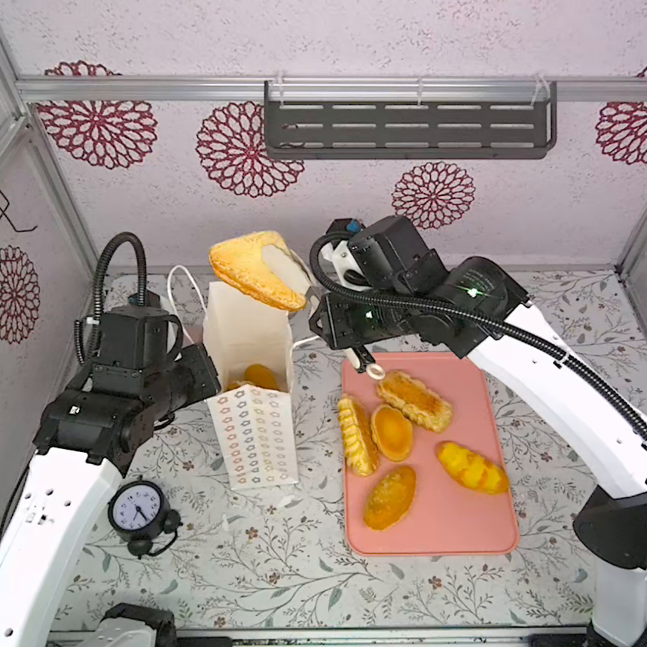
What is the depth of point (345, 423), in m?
0.933
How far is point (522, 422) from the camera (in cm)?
100.1
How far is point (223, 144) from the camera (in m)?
1.048
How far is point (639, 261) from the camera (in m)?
1.242
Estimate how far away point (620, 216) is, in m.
1.186
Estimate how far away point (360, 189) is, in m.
1.135
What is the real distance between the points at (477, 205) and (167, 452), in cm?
77.7
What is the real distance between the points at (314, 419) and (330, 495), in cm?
14.4
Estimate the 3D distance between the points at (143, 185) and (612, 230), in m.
0.992
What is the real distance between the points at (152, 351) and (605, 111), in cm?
89.9
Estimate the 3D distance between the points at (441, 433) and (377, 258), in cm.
52.2
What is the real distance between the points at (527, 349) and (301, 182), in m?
0.746
